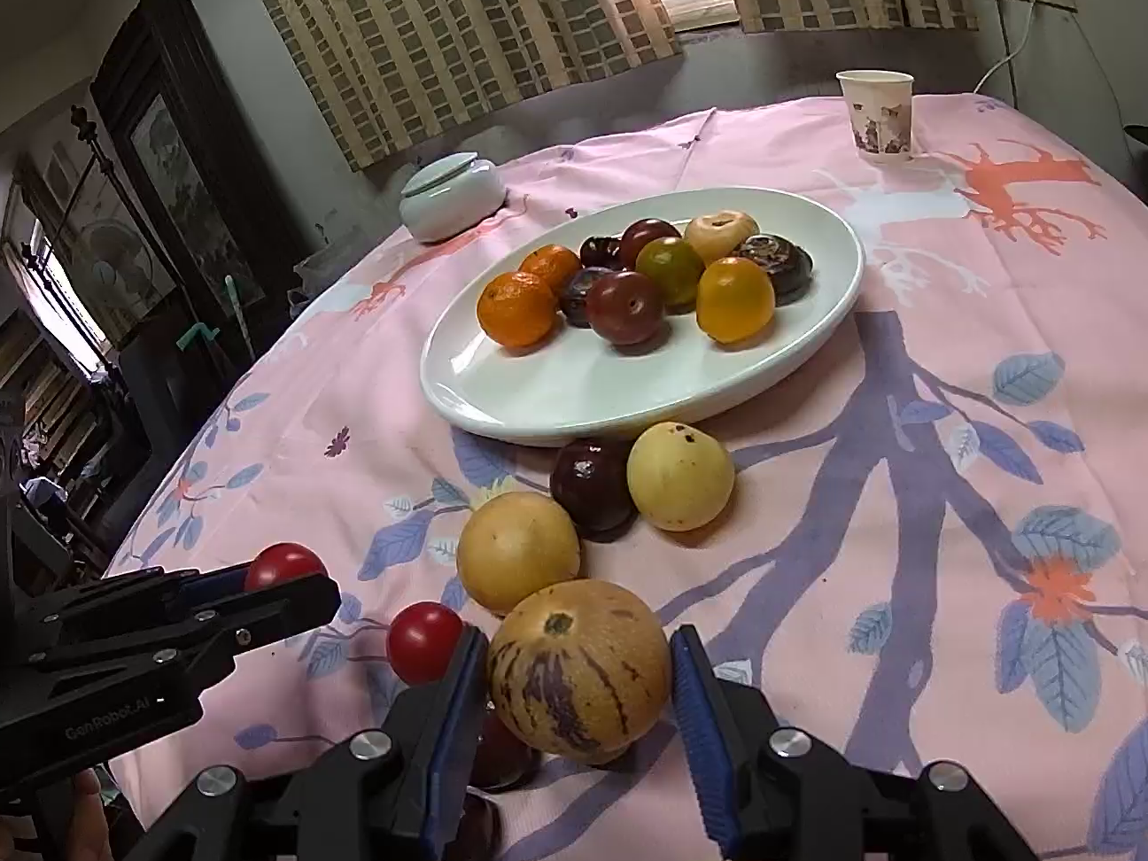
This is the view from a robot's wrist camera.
Would the large matte yellow fruit seen at 582,650 need a longer hook than the small yellow fruit seen at 680,470 to pull it in to the camera?
no
If pixels are streamed from the bottom row upward, does the small yellow fruit seen at 680,470 arrive before the large matte yellow fruit seen at 582,650?
no
